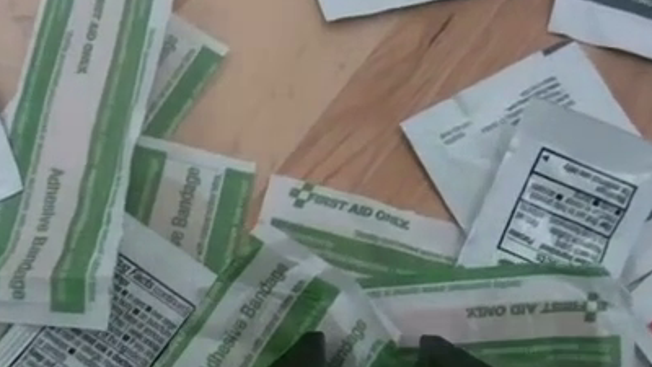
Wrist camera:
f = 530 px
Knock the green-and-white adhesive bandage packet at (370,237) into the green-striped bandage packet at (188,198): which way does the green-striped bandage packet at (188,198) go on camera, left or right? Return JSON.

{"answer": "left"}

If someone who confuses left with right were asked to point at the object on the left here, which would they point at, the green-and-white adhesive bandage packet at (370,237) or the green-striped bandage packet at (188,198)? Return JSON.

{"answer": "the green-and-white adhesive bandage packet"}

